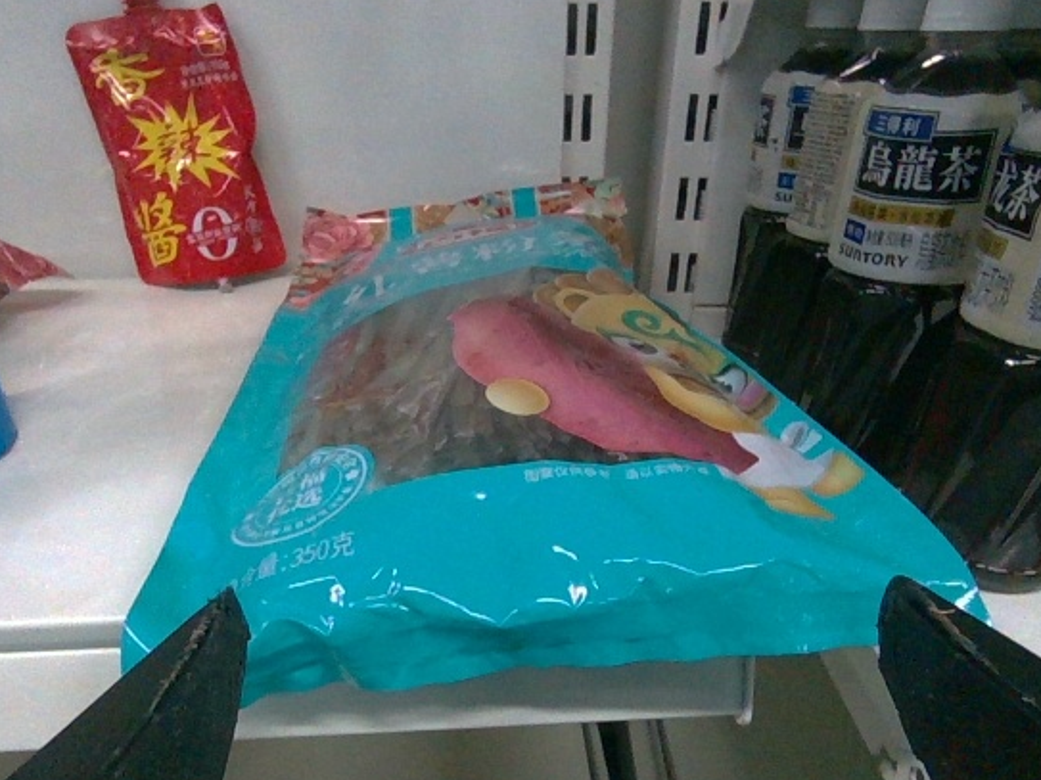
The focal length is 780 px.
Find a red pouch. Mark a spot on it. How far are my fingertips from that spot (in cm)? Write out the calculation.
Where the fingertips would meet: at (554, 630), depth: about 10.0 cm
Red pouch: at (175, 140), depth: about 44.5 cm
Forward = object depth - fingertip depth = 44.5 - 10.0 = 34.5 cm
Right of the fingertips: about -18.9 cm
Down from the fingertips: about -20.6 cm
Distance = sqrt(forward^2 + right^2 + down^2) = sqrt(34.5^2 + (-18.9)^2 + (-20.6)^2) = 44.4 cm
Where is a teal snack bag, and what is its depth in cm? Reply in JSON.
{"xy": [528, 457], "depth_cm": 21.2}
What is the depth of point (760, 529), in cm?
18.9
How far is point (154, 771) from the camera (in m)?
0.076
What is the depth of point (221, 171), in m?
0.452
